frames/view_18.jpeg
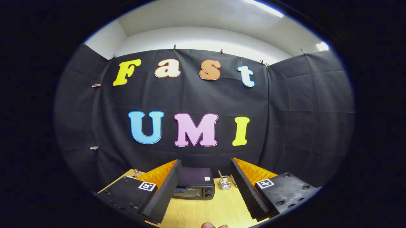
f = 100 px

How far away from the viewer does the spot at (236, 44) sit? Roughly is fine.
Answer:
~105 centimetres.
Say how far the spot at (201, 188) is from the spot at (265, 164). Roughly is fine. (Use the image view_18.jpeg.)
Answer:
~82 centimetres.
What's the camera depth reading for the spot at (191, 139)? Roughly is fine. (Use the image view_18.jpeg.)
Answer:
~80 centimetres.
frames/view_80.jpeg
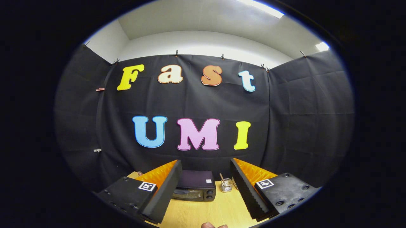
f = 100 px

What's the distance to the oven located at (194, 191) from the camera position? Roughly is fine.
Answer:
~40 centimetres.
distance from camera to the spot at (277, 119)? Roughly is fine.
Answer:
~88 centimetres.
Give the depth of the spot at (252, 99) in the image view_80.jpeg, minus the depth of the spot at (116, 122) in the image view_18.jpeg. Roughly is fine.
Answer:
30 centimetres.
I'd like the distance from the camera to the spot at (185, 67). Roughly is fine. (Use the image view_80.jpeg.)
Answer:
~89 centimetres.
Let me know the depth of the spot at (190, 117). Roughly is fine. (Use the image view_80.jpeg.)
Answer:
~85 centimetres.
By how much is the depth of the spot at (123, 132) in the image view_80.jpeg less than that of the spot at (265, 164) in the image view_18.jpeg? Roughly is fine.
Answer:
14 centimetres.
